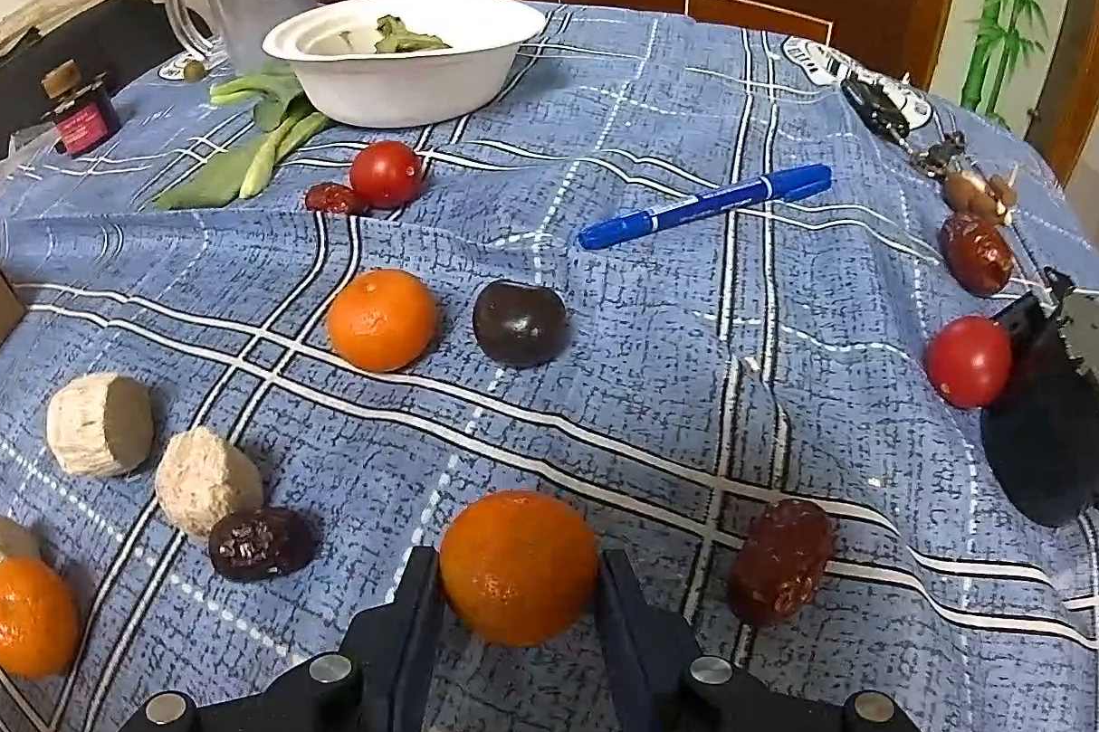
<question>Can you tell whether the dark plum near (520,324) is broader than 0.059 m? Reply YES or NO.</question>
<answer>NO</answer>
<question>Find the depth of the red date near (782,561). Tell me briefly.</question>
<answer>Looks like 0.108 m.</answer>
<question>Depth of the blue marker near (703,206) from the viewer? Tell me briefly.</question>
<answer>Around 0.200 m.</answer>
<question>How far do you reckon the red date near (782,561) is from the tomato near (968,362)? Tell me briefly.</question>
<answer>Somewhere around 0.101 m.</answer>
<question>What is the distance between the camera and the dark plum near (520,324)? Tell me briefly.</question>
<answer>Roughly 0.154 m from the viewpoint.</answer>
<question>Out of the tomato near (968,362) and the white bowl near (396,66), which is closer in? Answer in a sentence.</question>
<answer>I'd say the tomato.</answer>
